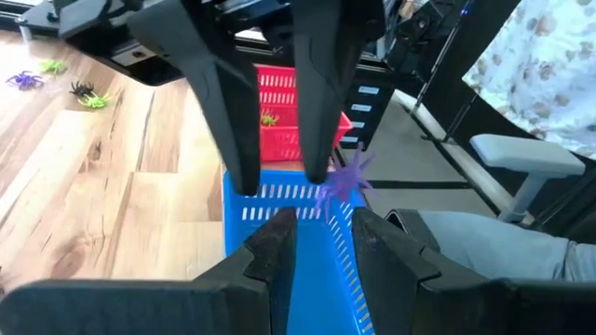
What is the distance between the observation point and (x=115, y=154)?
31.4 centimetres

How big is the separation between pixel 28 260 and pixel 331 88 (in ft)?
0.82

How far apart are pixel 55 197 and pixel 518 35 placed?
2.16 m

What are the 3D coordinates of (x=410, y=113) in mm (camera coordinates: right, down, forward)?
(964, -495, 2639)

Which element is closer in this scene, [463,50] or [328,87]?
[328,87]

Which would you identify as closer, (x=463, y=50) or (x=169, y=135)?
(x=169, y=135)

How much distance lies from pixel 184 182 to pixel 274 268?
10.52 inches

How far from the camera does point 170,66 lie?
17.8cm

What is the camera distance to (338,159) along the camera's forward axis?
1.267 ft

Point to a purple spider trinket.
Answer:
[346,181]

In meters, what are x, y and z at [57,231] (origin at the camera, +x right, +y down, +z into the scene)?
(-0.192, 0.048, 0.236)

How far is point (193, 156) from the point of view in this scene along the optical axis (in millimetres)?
338

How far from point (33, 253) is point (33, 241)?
0.01m

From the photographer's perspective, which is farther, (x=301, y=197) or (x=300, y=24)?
(x=301, y=197)

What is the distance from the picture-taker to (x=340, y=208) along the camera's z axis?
28.1 cm

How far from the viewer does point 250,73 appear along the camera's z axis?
147 millimetres

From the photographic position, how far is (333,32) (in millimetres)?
104

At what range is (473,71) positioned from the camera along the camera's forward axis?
1.99 metres
